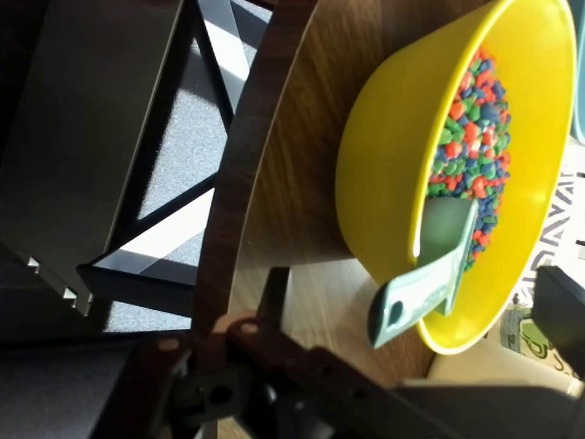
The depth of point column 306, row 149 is 201 mm.
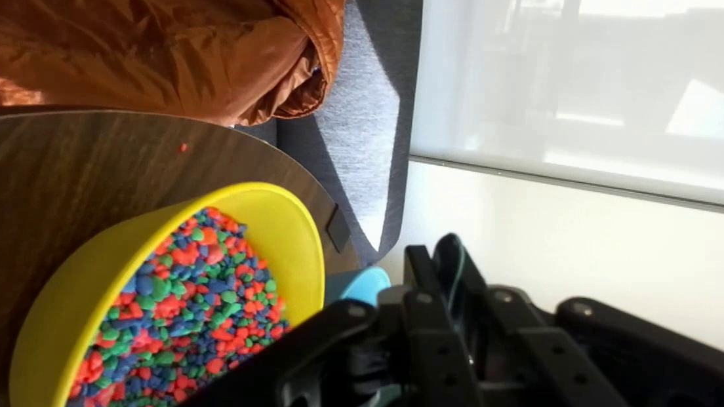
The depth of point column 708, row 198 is 1665 mm.
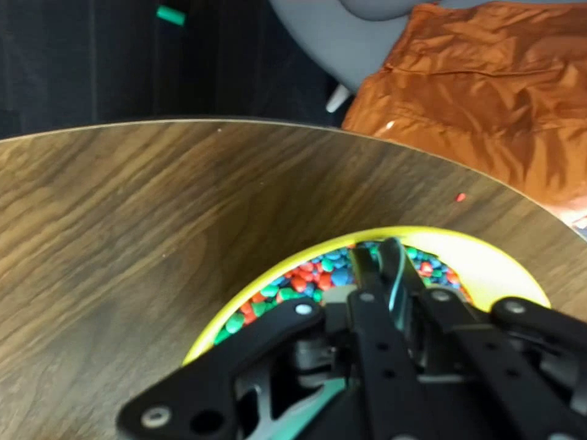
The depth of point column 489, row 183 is 237 mm.
